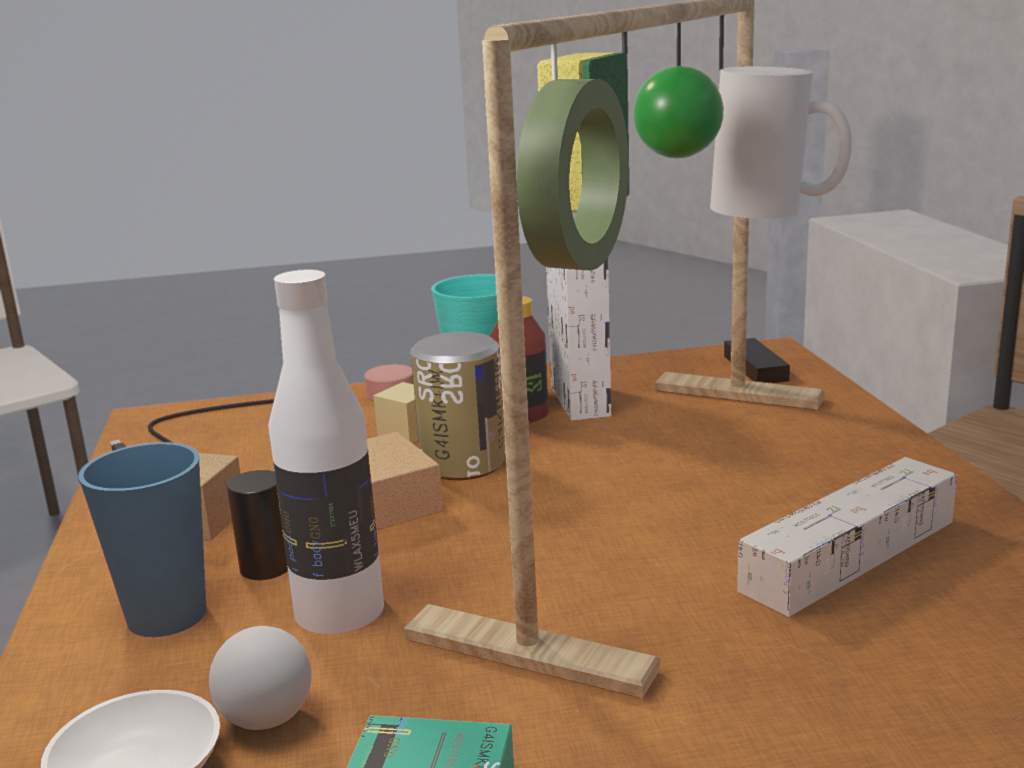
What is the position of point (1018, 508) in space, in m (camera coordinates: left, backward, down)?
(-0.382, -0.826, 0.094)

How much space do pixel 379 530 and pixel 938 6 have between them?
12.230 feet

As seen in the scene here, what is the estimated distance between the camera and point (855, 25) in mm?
4156

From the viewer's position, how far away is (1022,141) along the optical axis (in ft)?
12.34

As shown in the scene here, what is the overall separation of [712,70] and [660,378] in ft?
13.04

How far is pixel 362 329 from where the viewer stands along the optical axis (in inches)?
168.56

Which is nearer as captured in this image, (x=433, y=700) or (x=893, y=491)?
(x=433, y=700)

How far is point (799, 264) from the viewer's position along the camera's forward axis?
3.60 m

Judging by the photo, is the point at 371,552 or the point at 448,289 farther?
the point at 448,289

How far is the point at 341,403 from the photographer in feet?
2.21

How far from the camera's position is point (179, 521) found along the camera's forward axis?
0.69m

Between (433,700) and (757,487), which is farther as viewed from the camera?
(757,487)

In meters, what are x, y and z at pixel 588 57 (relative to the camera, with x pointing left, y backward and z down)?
(-0.048, -0.684, -0.204)

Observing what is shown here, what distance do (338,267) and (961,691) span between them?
4818mm

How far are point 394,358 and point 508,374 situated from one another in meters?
3.35

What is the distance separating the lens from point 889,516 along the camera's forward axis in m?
0.75

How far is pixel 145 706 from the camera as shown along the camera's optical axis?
623 mm
